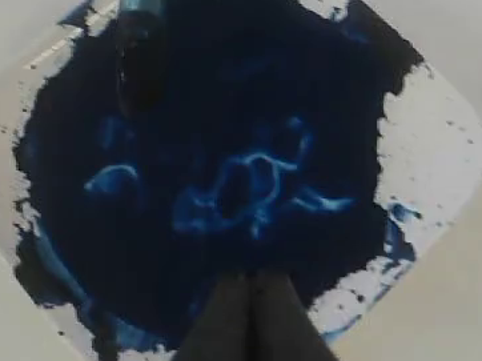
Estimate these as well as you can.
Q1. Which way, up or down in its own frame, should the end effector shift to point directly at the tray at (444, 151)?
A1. Down.

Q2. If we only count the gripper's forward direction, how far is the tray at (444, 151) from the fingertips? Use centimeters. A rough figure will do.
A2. 22 cm.

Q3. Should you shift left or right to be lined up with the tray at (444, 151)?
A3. Right.

